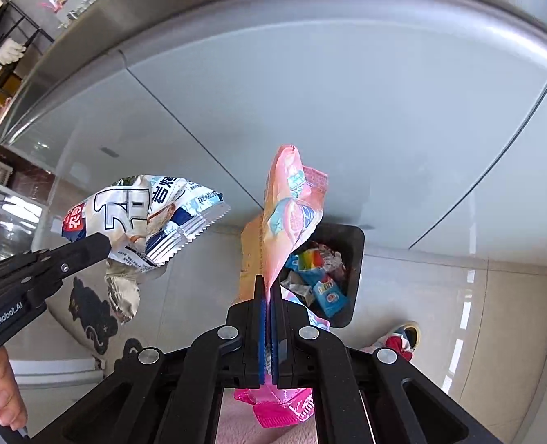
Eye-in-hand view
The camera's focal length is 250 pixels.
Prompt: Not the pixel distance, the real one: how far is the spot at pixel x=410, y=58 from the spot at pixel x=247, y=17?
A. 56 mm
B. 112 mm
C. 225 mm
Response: B

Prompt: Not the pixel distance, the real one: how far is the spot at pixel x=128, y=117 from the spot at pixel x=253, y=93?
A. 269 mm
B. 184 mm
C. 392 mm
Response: B

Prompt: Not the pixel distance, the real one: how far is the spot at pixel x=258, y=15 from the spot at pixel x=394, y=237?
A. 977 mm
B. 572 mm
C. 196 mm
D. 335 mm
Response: B

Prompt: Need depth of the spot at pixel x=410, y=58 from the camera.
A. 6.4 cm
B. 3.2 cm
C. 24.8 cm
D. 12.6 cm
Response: D

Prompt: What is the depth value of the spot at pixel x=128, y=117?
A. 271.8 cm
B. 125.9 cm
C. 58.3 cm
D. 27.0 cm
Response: D

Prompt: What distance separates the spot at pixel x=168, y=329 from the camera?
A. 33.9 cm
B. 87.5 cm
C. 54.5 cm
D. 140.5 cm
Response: B

